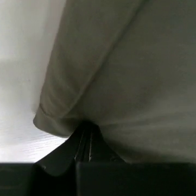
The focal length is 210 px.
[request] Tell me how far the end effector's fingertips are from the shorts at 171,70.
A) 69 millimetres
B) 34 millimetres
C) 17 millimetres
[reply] A) 69 millimetres
